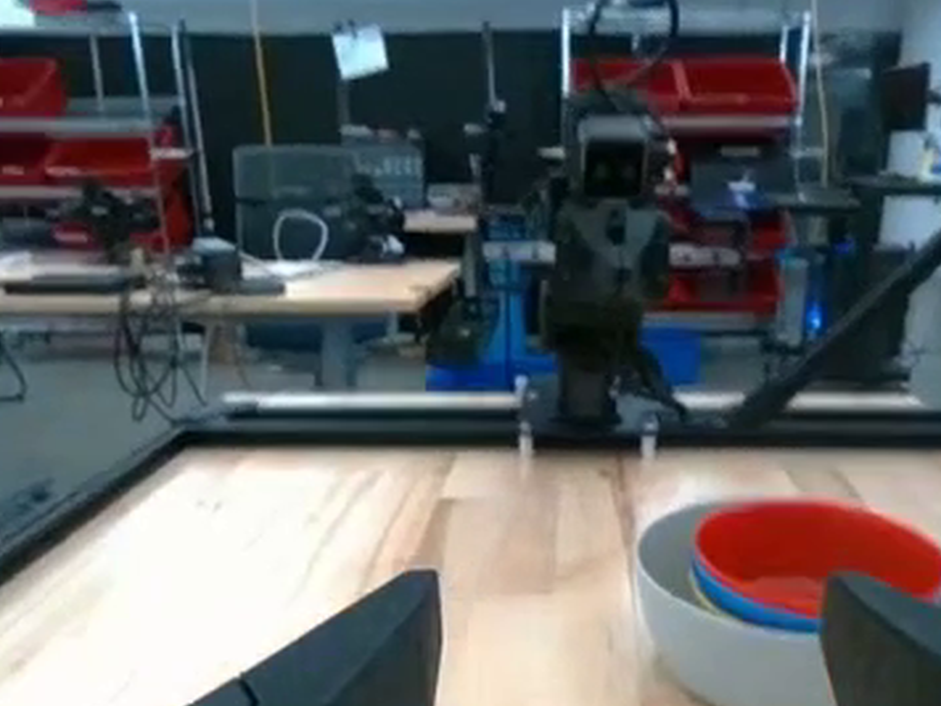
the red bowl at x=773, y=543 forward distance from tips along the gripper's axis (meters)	0.32
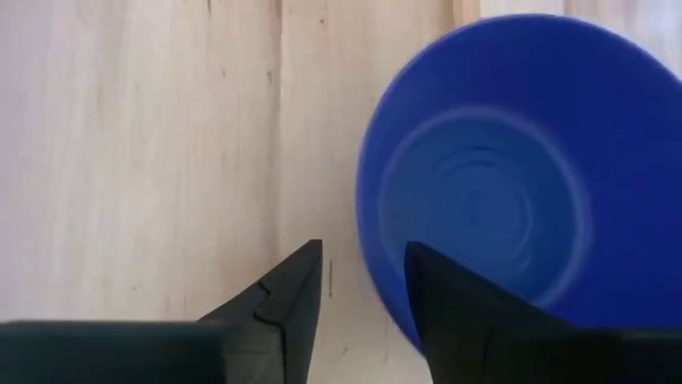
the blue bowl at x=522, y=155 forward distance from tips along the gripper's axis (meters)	0.04
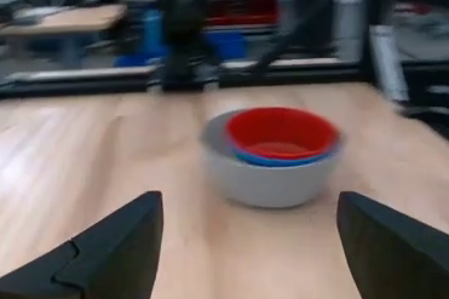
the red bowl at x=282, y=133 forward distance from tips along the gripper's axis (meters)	0.35
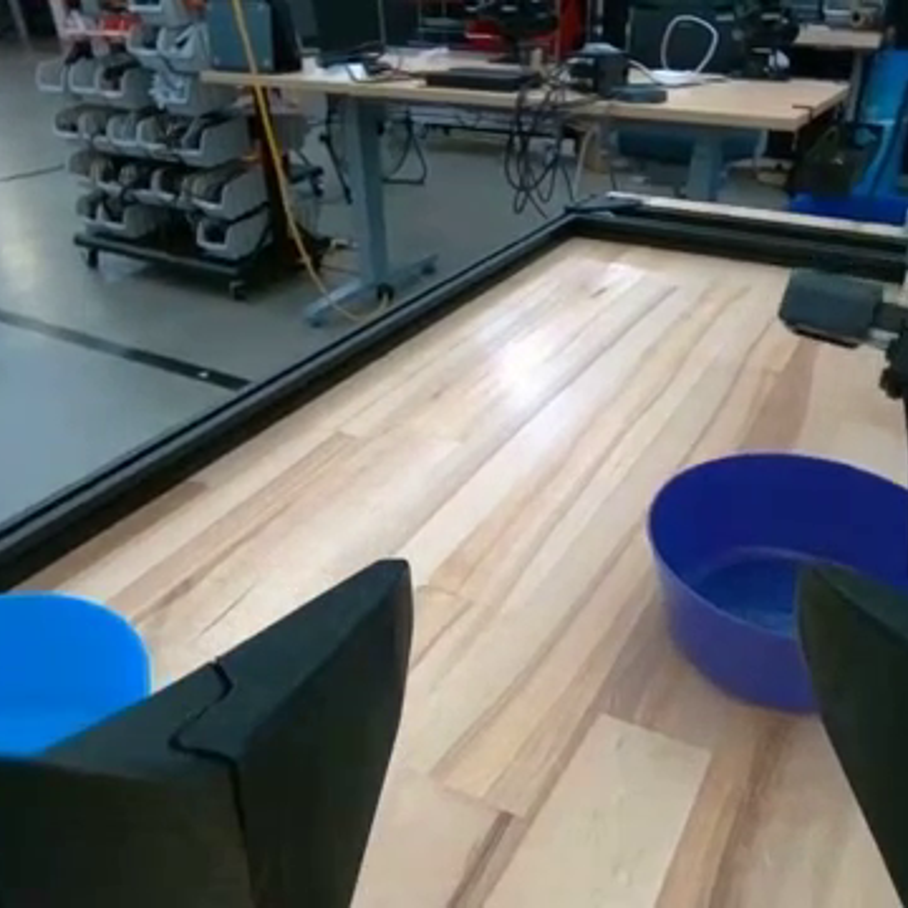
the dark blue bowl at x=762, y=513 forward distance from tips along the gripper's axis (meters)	0.24
